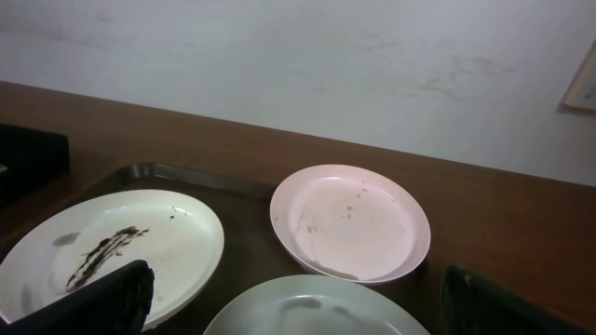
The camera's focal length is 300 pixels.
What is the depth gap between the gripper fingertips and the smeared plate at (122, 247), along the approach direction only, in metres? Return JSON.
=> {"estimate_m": 0.176}
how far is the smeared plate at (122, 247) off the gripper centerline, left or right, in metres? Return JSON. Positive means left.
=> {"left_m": 0.181}
